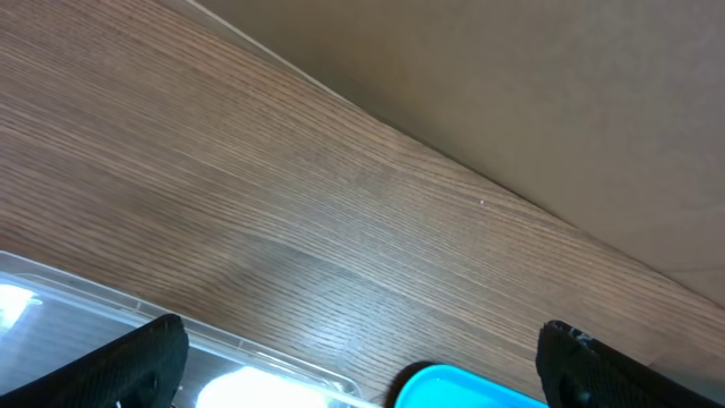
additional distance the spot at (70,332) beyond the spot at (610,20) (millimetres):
47
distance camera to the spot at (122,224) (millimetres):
307
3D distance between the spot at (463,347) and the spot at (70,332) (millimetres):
339
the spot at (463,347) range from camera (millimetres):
371
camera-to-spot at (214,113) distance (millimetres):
356
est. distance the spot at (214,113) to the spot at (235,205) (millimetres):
94
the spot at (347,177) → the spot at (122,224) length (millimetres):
204
